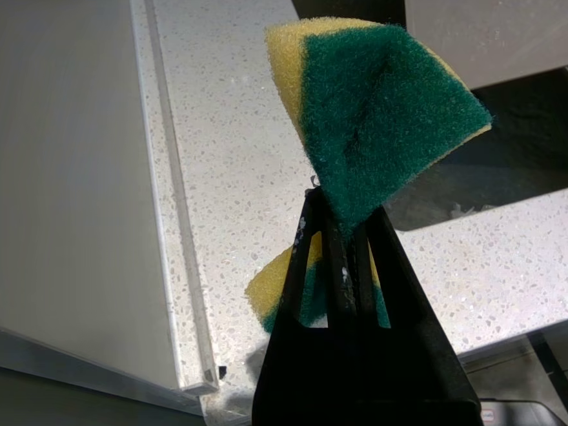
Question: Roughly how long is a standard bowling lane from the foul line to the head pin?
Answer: It is about 18 metres, or 60 feet, long.

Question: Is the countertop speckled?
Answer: Yes, it is.

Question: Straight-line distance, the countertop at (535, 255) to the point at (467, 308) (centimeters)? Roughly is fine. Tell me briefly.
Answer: About 8 cm, straight-line.

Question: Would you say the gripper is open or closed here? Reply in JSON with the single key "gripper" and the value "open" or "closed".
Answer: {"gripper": "closed"}

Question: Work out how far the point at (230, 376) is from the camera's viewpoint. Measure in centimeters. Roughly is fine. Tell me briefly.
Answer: Roughly 31 cm.

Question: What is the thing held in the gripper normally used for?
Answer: It is normally used for scrubbing and washing dishes or other surfaces.

